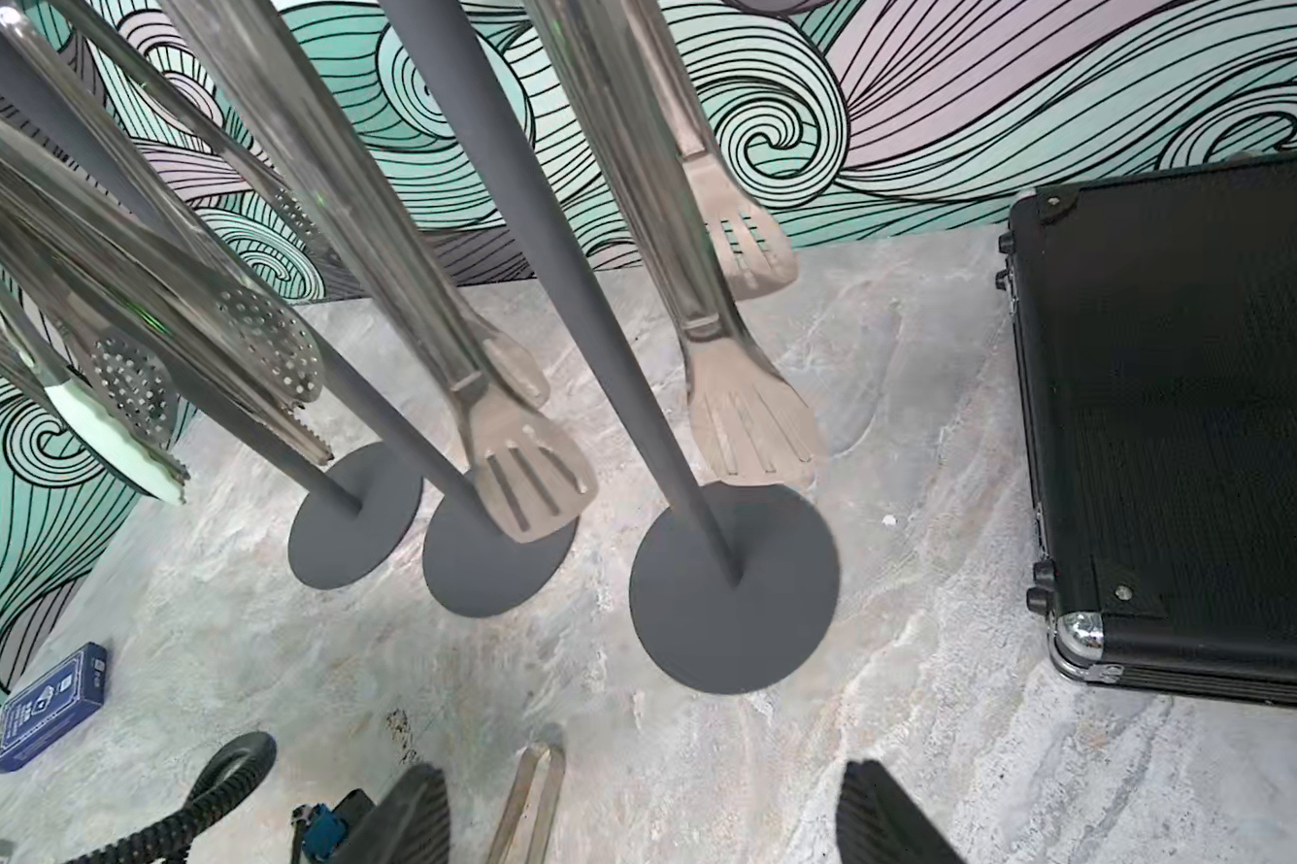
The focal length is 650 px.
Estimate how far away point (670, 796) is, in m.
0.38
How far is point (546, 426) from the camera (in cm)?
24.6
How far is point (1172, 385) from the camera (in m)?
0.35
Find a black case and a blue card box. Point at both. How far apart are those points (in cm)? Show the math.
Black case: pixel (1282, 340), depth ≈ 34.6 cm
Blue card box: pixel (65, 695), depth ≈ 57.2 cm
Offset across the image ≈ 88.0 cm
Depth offset = 57.2 − 34.6 = 22.6 cm
Total distance = √(offset across the image² + depth offset²) = √(88.0² + 22.6²) = 90.9 cm
